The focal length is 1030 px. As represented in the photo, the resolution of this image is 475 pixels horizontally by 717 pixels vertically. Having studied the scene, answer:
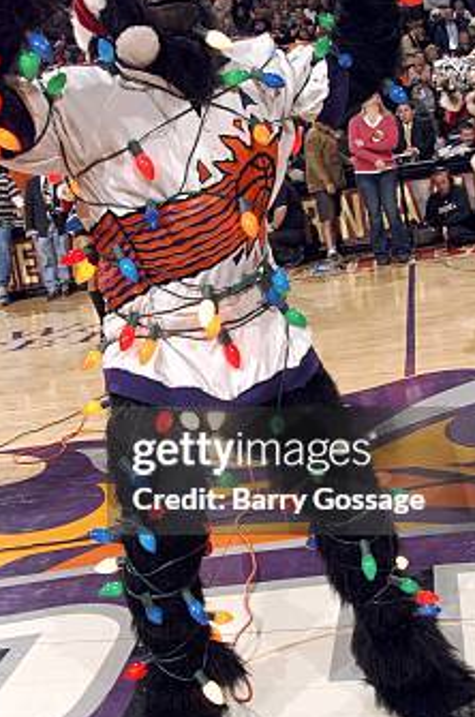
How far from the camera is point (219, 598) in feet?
9.63

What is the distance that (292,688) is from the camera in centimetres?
246

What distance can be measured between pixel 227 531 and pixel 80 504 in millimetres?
723

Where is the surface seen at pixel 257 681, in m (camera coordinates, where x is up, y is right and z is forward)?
(-0.75, 0.05, 2.51)

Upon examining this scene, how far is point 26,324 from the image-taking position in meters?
8.50

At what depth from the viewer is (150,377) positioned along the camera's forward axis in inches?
82.6

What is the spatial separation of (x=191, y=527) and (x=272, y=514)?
1303 mm

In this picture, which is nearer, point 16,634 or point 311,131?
point 16,634

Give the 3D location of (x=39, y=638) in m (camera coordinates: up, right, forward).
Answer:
(-0.75, -0.54, 2.86)

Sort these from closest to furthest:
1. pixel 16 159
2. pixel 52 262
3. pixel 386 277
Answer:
pixel 16 159, pixel 386 277, pixel 52 262

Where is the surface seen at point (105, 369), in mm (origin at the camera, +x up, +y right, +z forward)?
(-21, -277, 2175)

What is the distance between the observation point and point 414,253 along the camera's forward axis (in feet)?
29.0

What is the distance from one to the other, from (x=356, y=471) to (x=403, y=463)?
1.59 metres

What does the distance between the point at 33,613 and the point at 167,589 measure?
0.97m

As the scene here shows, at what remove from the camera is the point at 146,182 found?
207 centimetres

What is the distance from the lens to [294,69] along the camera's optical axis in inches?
88.3

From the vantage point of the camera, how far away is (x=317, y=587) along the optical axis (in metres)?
2.92

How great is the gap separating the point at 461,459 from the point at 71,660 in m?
1.59

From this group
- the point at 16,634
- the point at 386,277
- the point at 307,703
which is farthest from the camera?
the point at 386,277

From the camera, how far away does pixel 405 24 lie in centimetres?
223

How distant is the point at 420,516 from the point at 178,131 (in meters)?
1.63

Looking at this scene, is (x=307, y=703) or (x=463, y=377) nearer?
(x=307, y=703)
